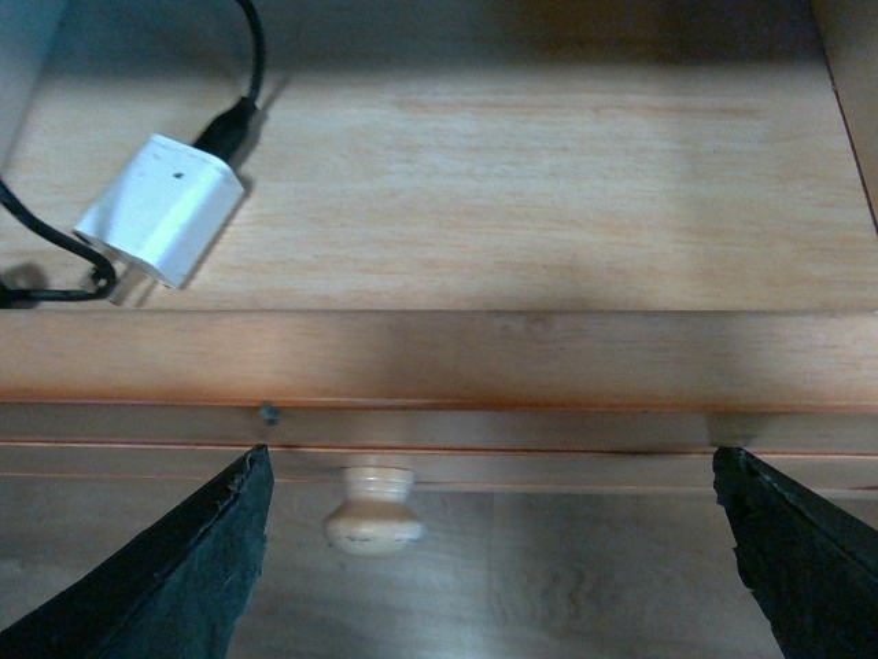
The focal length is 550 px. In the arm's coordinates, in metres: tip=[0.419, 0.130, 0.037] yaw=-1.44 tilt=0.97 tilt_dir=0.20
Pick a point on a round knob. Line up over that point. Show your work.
Round knob: pixel (375, 505)
Spot straight below the gripper: (482, 458)
Error right in the picture ≈ -0.023 m
Error up in the picture ≈ -0.006 m
Picture right, in the arm's axes = (cos(yaw), sin(yaw)) = (cos(-1.44), sin(-1.44)) = (0.130, -0.991)
Picture up, in the arm's axes = (-sin(yaw), cos(yaw)) = (0.991, 0.130)
Move = error right · picture right + error up · picture up = -0.023 · (0.130, -0.991) + (-0.006) · (0.991, 0.130) = (-0.009, 0.022) m
New position = tip + move = (0.419, 0.130) + (-0.009, 0.022) = (0.410, 0.152) m
Length of the move = √((-0.009)² + 0.022²) = 0.024 m
Lined up before the move (within 0.02 m)? 0.024 ≥ 0.02, so no
